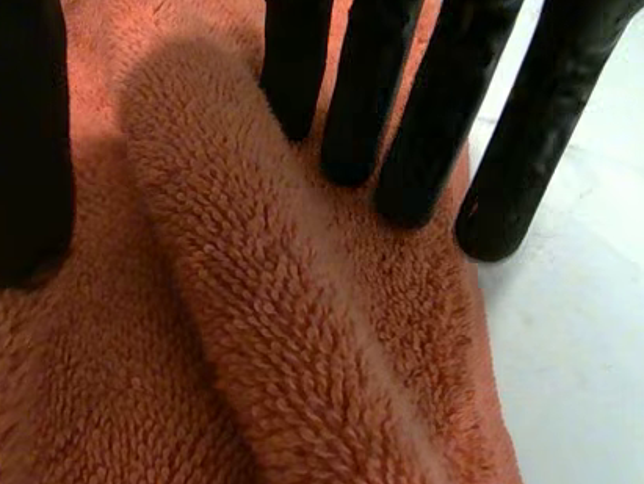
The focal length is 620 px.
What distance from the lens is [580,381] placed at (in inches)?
5.49

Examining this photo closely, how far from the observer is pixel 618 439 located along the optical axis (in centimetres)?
13.0

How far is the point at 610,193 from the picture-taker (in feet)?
0.70

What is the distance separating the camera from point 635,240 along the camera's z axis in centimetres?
19.7

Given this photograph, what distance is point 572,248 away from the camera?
180mm

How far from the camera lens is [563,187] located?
0.20 meters

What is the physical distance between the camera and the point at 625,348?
0.15 meters

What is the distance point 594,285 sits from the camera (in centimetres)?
17.0

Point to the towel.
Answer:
[273, 404]

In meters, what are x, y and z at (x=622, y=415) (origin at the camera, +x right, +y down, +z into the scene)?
(0.066, 0.038, 0.136)
